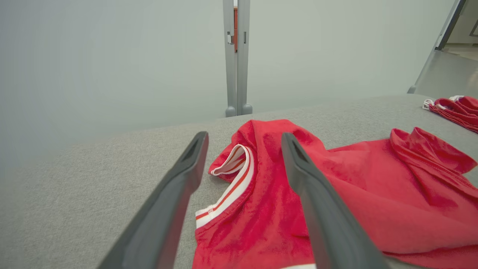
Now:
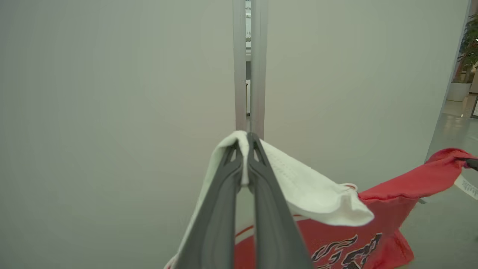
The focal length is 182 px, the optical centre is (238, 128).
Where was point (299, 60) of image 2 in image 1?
out of view
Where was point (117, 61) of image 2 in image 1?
out of view
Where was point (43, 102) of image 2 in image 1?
out of view
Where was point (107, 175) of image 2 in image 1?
[104, 37]
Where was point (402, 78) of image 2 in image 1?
out of view
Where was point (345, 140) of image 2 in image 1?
[320, 22]
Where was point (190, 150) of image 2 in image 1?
[171, 17]
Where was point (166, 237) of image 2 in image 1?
[161, 101]
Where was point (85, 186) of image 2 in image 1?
[88, 46]
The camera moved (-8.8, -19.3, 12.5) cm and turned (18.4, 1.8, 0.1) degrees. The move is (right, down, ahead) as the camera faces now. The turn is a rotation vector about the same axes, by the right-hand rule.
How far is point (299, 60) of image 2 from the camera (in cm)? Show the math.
Same point in image 1: out of view, so can't triangulate
Depth by eye ≈ 47.7 cm
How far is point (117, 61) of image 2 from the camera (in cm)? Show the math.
Same point in image 1: out of view, so can't triangulate
Depth by eye ≈ 35.6 cm
